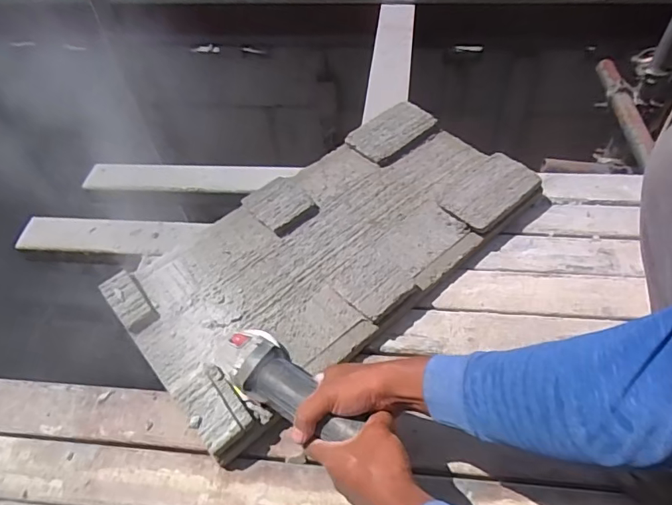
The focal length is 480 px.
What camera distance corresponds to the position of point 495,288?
2.553 ft

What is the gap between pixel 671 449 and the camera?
0.33 m

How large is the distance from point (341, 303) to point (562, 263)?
1.249 feet

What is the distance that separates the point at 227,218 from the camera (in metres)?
0.87

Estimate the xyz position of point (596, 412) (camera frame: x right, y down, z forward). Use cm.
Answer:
(19.7, 12.1, 36.6)

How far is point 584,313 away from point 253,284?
519 millimetres

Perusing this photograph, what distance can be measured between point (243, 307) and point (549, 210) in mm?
570

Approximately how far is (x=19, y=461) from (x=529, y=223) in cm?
86.7

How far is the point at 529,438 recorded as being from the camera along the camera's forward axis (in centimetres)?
40.8

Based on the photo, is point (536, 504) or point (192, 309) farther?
point (192, 309)

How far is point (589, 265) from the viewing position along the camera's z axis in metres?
0.80

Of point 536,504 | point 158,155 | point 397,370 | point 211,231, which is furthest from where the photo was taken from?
point 158,155

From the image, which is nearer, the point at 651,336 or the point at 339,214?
the point at 651,336

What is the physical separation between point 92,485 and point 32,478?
0.09m

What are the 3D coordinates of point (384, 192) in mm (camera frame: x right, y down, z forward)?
(89, -110, 889)

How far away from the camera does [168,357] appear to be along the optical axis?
70.6 cm

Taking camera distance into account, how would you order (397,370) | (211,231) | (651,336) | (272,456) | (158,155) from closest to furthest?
(651,336) < (397,370) < (272,456) < (211,231) < (158,155)

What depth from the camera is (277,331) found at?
71.8cm

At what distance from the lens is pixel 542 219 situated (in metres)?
0.87

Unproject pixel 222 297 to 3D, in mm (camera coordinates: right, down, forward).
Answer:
(-179, 71, 764)

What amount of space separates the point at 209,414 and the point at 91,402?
8.09 inches

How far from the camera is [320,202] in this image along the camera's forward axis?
2.893 feet

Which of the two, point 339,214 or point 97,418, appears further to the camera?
point 339,214
